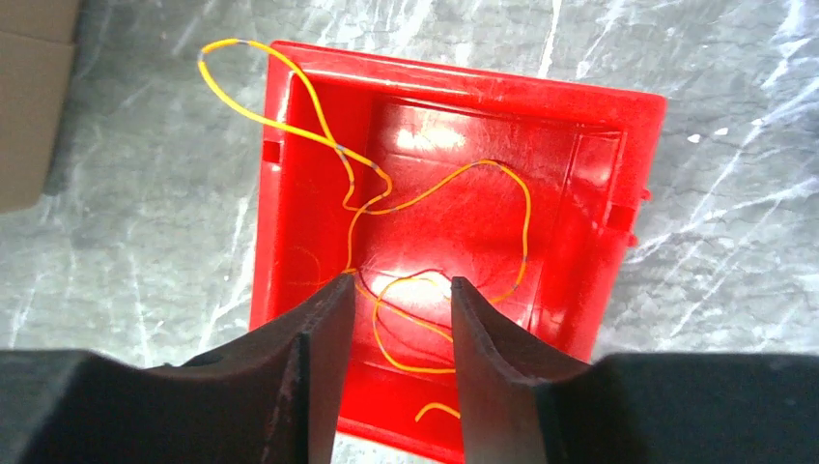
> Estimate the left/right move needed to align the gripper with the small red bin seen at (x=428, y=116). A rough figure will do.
Right by 1 centimeter
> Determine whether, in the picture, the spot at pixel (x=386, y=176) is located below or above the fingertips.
Above
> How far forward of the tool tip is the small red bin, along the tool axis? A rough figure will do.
9 centimeters
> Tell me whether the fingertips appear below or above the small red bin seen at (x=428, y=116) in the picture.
Below
